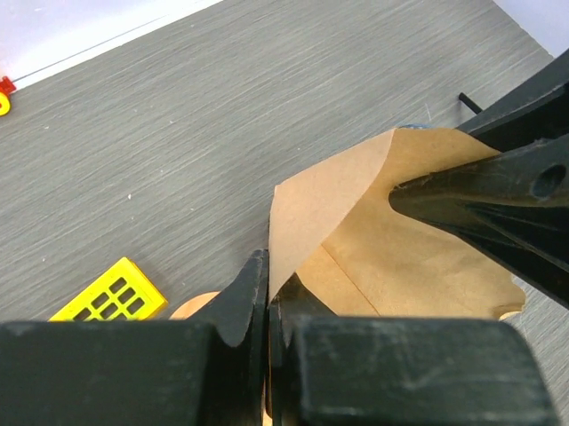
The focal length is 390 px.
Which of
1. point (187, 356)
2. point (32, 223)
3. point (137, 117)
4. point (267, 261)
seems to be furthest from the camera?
point (137, 117)

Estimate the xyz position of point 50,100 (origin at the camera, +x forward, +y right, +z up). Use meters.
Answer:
(0.486, -0.304, 0.146)

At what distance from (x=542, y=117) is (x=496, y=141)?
0.055 feet

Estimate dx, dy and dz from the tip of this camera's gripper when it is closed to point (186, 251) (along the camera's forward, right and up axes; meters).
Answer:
(0.287, -0.106, -0.025)

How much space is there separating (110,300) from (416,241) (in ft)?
1.057

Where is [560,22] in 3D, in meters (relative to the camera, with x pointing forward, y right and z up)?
(0.579, 0.411, 0.284)

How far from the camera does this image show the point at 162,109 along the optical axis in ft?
1.632

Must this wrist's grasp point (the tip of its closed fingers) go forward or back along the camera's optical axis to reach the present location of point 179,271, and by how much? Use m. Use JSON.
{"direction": "forward", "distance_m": 0.278}

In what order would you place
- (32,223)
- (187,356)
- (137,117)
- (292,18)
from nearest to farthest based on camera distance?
(187,356)
(32,223)
(137,117)
(292,18)

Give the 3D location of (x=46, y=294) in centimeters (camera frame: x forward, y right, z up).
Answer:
(40.5, -25.7, -8.8)

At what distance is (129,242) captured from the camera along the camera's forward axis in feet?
1.420

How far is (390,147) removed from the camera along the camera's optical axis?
4.74 inches

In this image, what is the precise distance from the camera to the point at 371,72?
549mm

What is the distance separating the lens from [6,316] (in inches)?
15.49

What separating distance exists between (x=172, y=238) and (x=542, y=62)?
596mm

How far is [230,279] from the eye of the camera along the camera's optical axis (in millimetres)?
430

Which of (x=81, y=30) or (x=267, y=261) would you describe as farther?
(x=81, y=30)

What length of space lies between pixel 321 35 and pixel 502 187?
524 millimetres

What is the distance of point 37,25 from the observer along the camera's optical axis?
0.467 meters

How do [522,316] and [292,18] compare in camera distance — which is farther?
[292,18]

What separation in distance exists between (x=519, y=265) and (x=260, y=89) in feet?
1.455

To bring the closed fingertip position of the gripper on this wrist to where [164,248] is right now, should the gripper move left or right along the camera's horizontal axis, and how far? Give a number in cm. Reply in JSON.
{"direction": "left", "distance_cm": 13.0}

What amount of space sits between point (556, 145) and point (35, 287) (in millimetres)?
470

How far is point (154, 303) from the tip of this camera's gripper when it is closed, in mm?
274

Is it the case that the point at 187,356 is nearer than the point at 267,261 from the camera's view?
Yes

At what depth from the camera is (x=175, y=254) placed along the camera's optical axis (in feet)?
1.423

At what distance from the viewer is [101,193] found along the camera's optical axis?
450 mm
